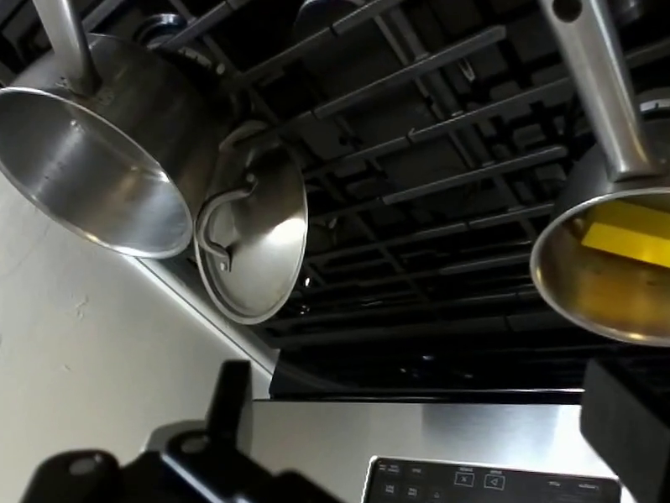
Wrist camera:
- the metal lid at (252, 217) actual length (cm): 16.1
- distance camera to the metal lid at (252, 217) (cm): 56.4
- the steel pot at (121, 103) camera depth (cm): 44.7
